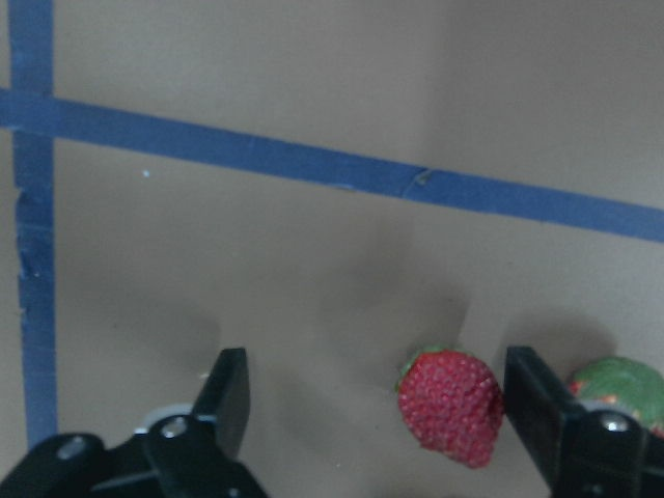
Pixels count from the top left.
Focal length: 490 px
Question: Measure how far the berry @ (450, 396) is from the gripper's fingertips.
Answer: Around 0.029 m, I'd say.

